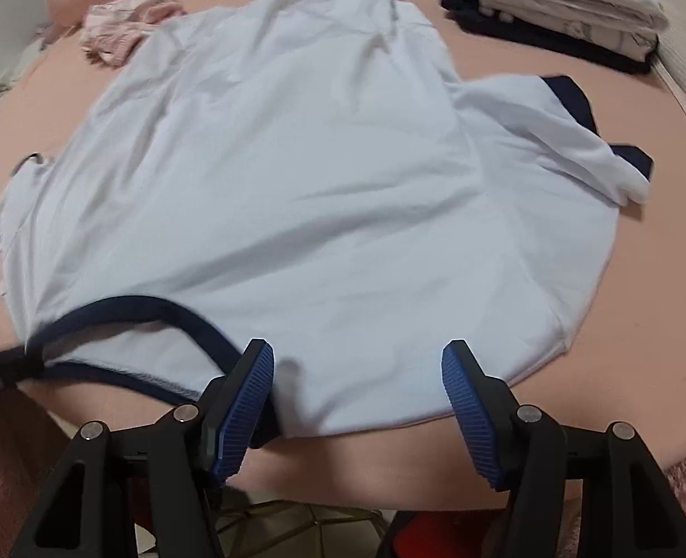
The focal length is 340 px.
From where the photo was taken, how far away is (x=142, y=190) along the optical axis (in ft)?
0.631

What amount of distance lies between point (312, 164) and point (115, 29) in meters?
0.469

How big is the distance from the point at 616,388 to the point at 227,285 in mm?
192

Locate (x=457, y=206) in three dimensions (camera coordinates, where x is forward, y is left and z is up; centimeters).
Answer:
(15.5, -5.4, 3.4)

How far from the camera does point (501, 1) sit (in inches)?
7.97

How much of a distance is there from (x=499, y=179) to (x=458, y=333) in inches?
3.24

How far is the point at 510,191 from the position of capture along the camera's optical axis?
155 mm

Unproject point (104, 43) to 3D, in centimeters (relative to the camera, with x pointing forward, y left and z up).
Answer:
(32.0, 35.5, 33.5)

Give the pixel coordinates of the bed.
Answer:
[653,241]

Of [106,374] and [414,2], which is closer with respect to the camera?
[106,374]

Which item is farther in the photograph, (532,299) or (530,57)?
(530,57)

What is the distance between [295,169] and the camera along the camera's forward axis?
0.172m

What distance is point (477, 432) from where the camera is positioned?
0.076m

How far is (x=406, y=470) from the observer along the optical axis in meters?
0.124

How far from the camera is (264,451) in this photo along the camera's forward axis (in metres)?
0.136

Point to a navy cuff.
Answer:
[575, 112]

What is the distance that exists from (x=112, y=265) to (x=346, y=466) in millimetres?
165

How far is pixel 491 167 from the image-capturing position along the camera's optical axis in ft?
0.523

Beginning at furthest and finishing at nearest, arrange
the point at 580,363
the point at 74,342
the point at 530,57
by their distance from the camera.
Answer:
the point at 530,57 > the point at 74,342 > the point at 580,363
